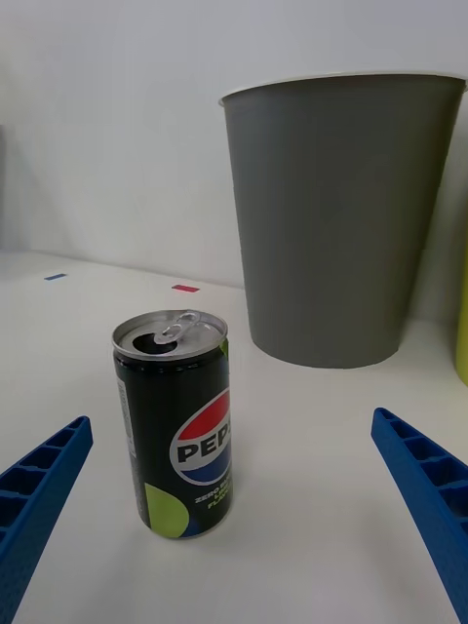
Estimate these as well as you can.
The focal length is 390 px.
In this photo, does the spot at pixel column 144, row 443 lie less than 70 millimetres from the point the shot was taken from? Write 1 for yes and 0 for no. 0
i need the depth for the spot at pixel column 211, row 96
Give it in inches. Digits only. 20.1
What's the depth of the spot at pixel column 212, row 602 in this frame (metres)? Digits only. 0.161
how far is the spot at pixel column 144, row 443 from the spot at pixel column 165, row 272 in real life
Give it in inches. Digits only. 20.0
